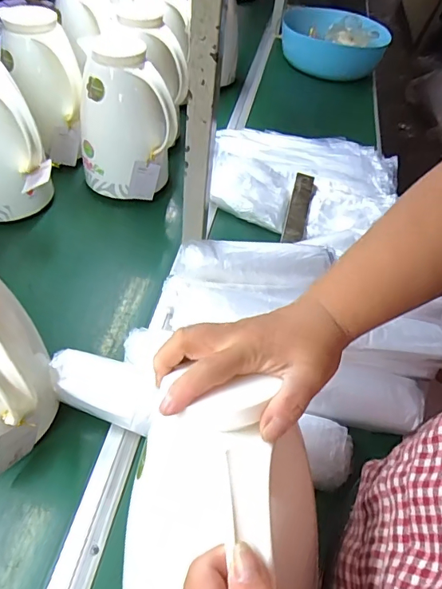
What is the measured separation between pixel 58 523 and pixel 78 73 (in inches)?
28.61

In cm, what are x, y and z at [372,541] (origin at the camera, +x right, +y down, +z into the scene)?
(10.9, 17.6, 31.6)

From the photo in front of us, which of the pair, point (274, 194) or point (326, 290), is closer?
point (326, 290)

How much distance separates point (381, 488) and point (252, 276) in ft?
1.15

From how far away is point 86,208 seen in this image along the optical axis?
846mm

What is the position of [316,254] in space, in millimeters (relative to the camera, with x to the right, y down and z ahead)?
(141, -58, 655)

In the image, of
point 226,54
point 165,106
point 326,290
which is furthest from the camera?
point 226,54

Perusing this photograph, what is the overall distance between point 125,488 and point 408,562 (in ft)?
1.08

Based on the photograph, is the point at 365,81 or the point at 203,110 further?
the point at 365,81

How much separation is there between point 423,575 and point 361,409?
326 mm

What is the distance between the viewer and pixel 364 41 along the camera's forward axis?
1.28 meters

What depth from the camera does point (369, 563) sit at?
30.9 centimetres

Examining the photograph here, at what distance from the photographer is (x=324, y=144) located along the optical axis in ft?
3.41

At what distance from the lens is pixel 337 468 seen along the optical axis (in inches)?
19.91

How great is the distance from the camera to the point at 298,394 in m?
0.29

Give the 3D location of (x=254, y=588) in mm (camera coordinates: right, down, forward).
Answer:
(17, 147, 222)

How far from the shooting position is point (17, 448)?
1.559 feet

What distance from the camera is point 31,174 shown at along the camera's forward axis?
72.2cm

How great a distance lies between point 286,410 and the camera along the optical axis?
28.1 centimetres

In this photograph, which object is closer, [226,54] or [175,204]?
[175,204]

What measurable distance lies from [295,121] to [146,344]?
1.07 m

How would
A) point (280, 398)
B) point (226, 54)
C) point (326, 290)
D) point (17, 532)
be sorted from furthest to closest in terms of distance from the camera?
1. point (226, 54)
2. point (17, 532)
3. point (326, 290)
4. point (280, 398)

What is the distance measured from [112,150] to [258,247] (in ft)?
1.16
